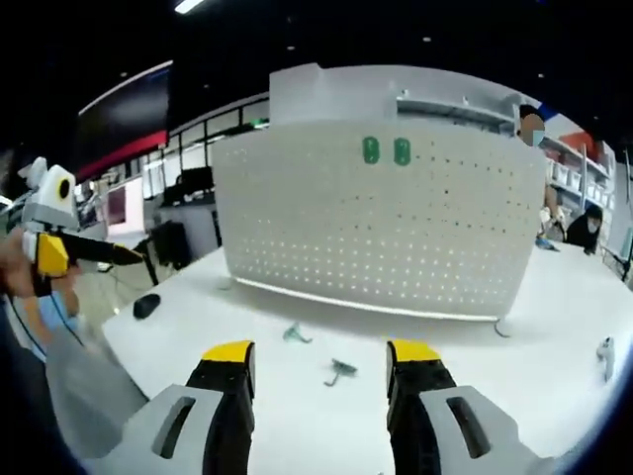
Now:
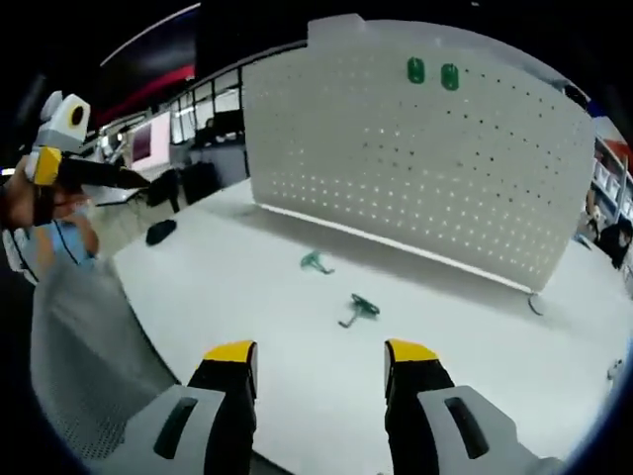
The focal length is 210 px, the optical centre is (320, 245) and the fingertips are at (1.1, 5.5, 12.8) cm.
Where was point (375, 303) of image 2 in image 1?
[352, 363]
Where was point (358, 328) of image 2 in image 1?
[341, 385]
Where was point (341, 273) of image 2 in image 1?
[319, 341]
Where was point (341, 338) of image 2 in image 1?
[327, 396]
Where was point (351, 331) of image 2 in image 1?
[335, 389]
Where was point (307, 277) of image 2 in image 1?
[289, 348]
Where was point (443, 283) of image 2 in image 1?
[412, 334]
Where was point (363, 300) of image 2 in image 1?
[341, 362]
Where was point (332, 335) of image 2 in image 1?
[320, 394]
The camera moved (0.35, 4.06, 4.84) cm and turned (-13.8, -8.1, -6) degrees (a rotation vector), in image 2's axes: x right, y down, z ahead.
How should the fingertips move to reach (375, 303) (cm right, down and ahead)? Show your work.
Same point in image 1: (352, 363)
Lens distortion: too large to triangulate
Estimated depth ≈ 27.3 cm
Right of the camera ≈ 7.6 cm
Down from the camera ≈ 8.0 cm
Offset = (right, down, depth) - fingertips = (7.6, 8.0, 27.3) - (1.1, 5.5, 12.8) = (6.5, 2.5, 14.5) cm
Would closing now pinch that exact spot? no
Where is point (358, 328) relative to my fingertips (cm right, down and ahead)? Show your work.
Same point in image 1: (341, 385)
Lens distortion: too large to triangulate
Estimated depth ≈ 24.1 cm
Right of the camera ≈ 4.7 cm
Down from the camera ≈ 10.2 cm
Offset = (right, down, depth) - fingertips = (4.7, 10.2, 24.1) - (1.1, 5.5, 12.8) = (3.6, 4.7, 11.3) cm
Would closing now pinch that exact spot? no
